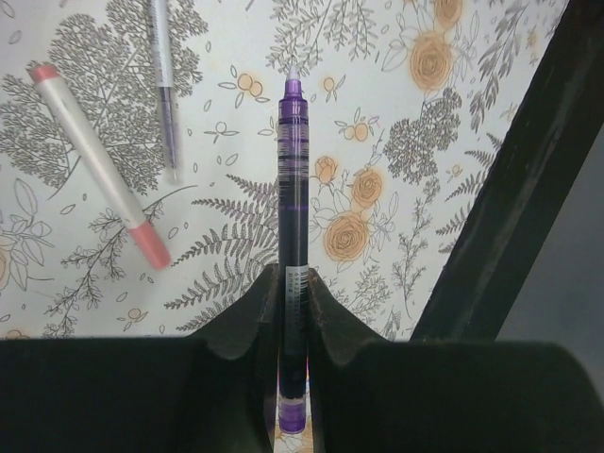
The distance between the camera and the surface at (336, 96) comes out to 255 millimeters.
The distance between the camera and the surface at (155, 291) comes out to 240 millimeters.
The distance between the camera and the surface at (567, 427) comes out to 29 millimeters.
